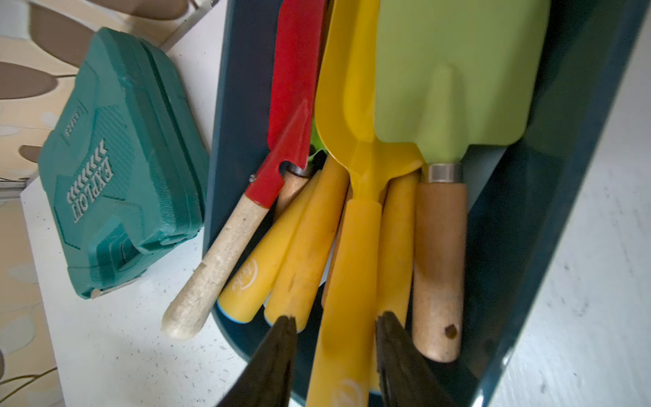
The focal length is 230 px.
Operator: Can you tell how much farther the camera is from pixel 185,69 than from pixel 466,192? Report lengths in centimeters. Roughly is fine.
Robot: 14
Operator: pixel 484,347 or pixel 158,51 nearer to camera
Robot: pixel 484,347
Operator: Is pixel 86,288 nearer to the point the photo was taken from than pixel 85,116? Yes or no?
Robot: No.
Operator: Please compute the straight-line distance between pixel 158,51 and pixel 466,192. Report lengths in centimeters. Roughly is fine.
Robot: 30
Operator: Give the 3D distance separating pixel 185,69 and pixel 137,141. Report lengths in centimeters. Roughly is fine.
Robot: 10
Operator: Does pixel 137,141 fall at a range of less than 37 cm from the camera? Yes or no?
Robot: Yes.
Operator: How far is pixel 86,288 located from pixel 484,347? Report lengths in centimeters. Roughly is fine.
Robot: 38
